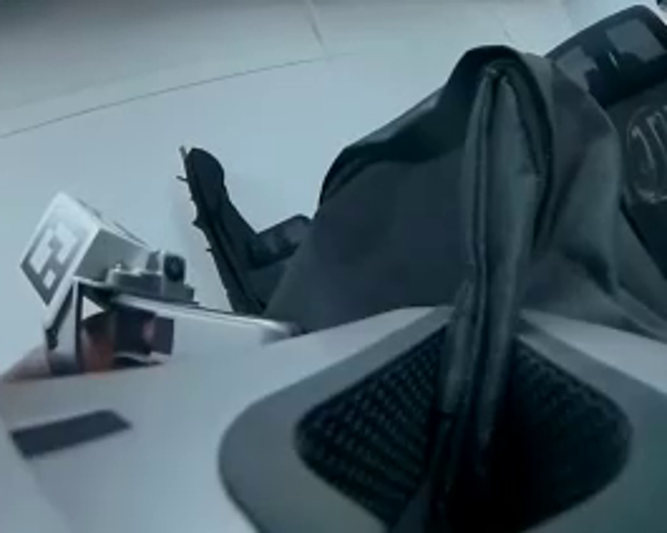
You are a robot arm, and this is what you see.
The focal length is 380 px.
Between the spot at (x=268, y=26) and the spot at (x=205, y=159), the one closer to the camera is the spot at (x=205, y=159).
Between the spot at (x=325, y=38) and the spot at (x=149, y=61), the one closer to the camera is the spot at (x=149, y=61).
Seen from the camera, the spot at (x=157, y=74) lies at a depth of 2.19m.
